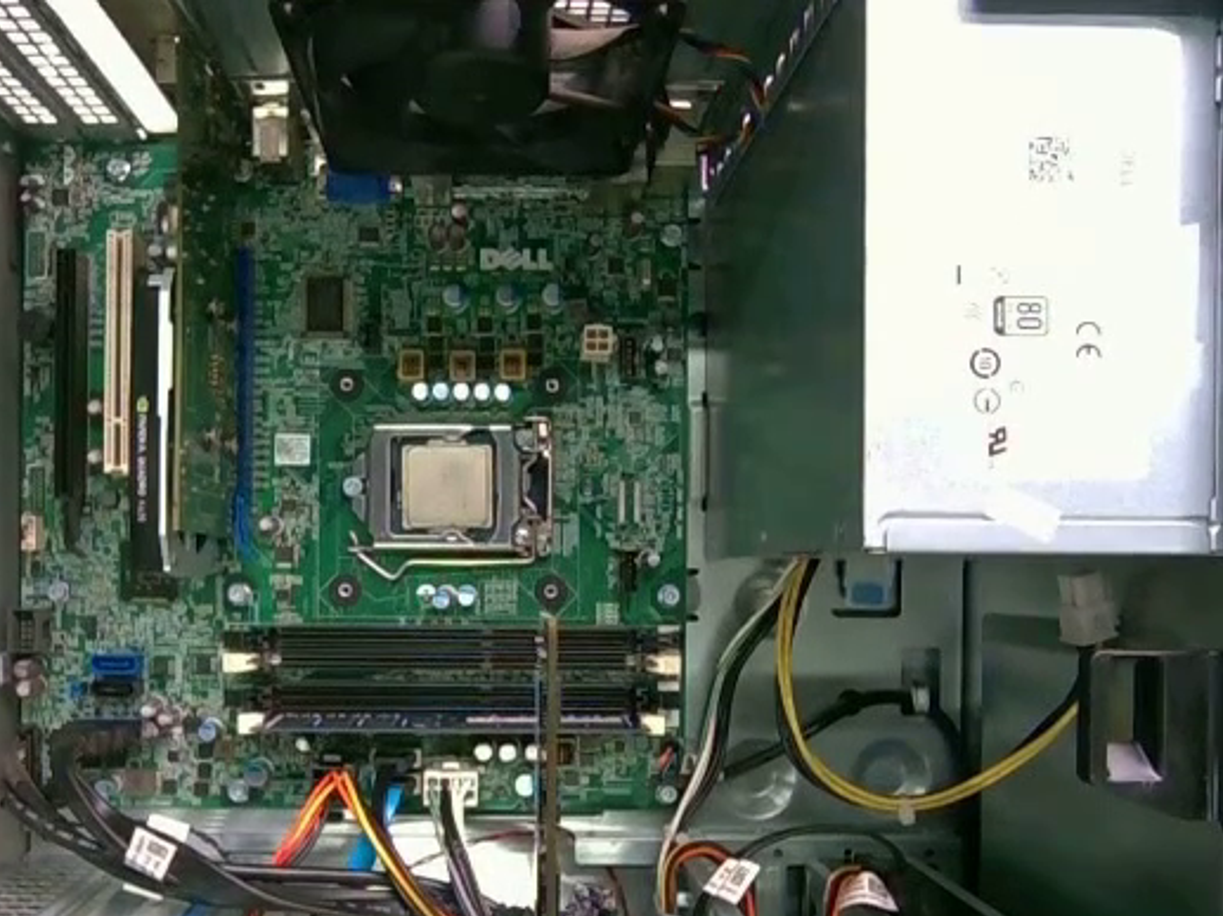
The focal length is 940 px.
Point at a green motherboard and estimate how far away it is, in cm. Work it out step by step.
Pixel: (356, 427)
Opposite edges: (24, 431), (686, 457)
Apparent span = sqrt((686 - 24)**2 + (457 - 431)**2) = 663 px
True span ~ 24.3 cm
Depth = focal length * true span / apparent span = 940 * 24.3 / 663 = 34.5 cm
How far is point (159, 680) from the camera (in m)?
0.344
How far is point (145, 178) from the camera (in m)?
0.342
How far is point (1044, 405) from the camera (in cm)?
20.3
